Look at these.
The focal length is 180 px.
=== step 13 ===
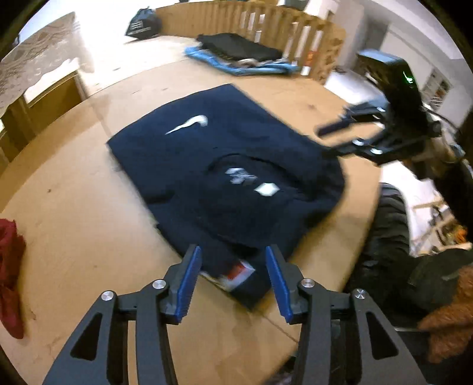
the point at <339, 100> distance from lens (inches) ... 17.8
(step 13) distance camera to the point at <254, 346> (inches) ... 5.3
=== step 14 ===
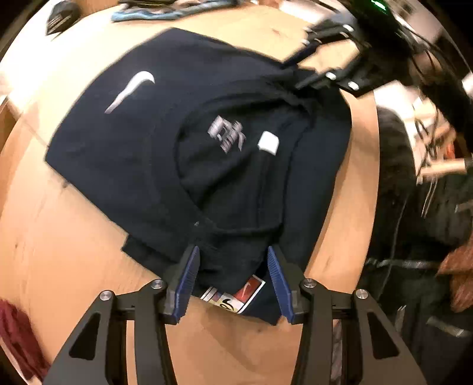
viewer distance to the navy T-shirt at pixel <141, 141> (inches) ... 4.9
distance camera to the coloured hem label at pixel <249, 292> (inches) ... 4.9
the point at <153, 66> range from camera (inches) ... 5.8
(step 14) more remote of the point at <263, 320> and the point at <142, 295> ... point at <263, 320>
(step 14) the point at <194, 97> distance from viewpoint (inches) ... 5.5
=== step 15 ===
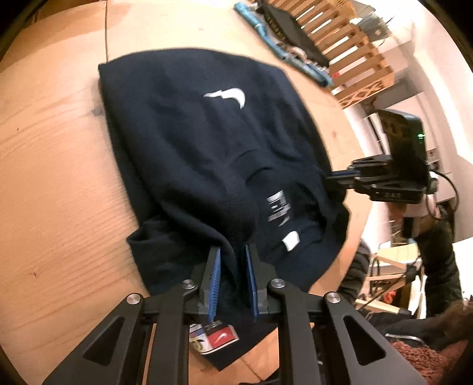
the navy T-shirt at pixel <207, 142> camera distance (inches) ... 5.3
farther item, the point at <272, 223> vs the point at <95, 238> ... point at <272, 223>
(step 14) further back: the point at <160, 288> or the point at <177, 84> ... point at <177, 84>
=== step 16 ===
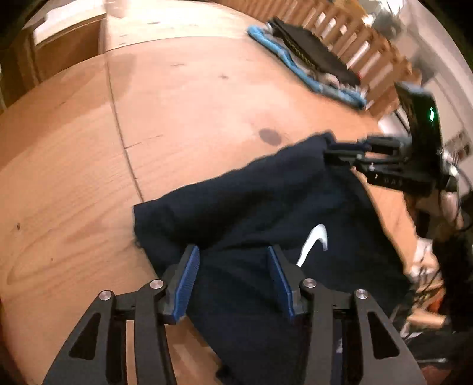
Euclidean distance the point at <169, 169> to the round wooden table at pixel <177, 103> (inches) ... 4.0
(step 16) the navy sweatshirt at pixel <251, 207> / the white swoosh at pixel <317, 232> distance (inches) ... 3.5
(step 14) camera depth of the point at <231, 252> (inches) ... 4.9
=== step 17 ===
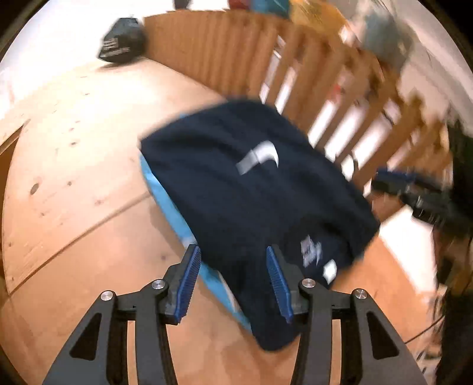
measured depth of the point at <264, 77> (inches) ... 12.4
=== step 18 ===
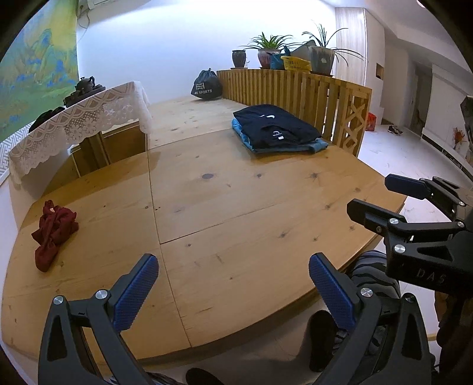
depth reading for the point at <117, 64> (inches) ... 47.8
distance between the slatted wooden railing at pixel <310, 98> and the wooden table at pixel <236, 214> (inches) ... 23.8
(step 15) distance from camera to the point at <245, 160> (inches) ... 6.1
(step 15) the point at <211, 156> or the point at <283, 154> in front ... point at <211, 156>
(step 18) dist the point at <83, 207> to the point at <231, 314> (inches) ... 20.2
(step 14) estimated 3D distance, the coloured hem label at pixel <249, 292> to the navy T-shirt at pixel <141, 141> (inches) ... 5.6
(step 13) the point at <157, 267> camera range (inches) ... 6.3
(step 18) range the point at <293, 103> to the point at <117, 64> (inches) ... 73.7
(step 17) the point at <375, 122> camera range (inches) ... 7.4
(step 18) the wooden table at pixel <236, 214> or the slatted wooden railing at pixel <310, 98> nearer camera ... wooden table
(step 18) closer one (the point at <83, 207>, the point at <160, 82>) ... point at <83, 207>
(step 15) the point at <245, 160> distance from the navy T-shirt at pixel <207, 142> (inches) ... 1.5
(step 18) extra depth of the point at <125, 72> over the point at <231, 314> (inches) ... 43.3
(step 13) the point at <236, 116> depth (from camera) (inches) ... 10.7
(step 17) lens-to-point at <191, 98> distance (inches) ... 16.2
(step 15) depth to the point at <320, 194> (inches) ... 8.2
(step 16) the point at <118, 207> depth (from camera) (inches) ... 5.6
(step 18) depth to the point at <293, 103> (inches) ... 28.7
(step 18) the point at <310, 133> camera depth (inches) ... 21.9
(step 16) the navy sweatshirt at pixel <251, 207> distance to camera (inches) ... 6.0
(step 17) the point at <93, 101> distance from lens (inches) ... 13.7
